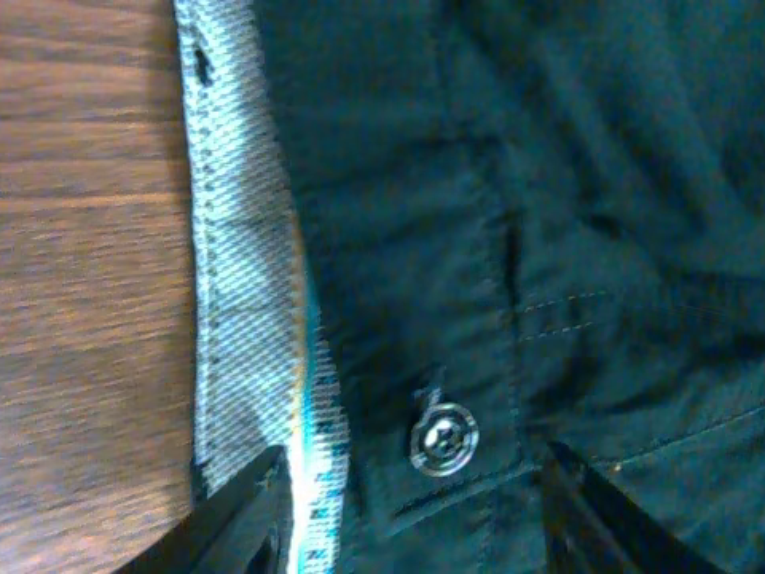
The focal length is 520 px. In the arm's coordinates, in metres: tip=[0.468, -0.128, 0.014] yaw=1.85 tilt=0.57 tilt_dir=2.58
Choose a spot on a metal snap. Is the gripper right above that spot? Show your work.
Metal snap: pixel (443, 439)
Spot straight below the gripper: (391, 446)
Gap right in the image ≈ 0.012 m
Gap up in the image ≈ 0.000 m
Image right, in the arm's axes = (cos(yaw), sin(yaw)) = (cos(1.85), sin(1.85)) = (-0.276, 0.961)
Image up, in the arm's axes = (-sin(yaw), cos(yaw)) = (-0.961, -0.276)
Move = gap right × image right + gap up × image up = 0.012 × (-0.276, 0.961) + 0.000 × (-0.961, -0.276) = (-0.003, 0.012) m
Goal = tip + move = (0.468, -0.128) + (-0.003, 0.012) = (0.465, -0.116) m
Distance to move = √((-0.003)² + 0.012²) = 0.012 m
Lined up (within 0.02 m)? 0.012 < 0.02, so yes
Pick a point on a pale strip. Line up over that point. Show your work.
Pale strip: pixel (235, 287)
Spot straight below the gripper: (391, 446)
Gap right in the image ≈ -0.029 m
Gap up in the image ≈ 0.033 m
Image right, in the arm's axes = (cos(yaw), sin(yaw)) = (cos(1.85), sin(1.85)) = (-0.276, 0.961)
Image up, in the arm's axes = (-sin(yaw), cos(yaw)) = (-0.961, -0.276)
Move = gap right × image right + gap up × image up = -0.029 × (-0.276, 0.961) + 0.033 × (-0.961, -0.276) = (-0.024, -0.037) m
Goal = tip + move = (0.468, -0.128) + (-0.024, -0.037) = (0.444, -0.165) m
Distance to move = √((-0.024)² + (-0.037)²) = 0.044 m
Lined up already (within 0.02 m)? 0.044 ≥ 0.02, so no
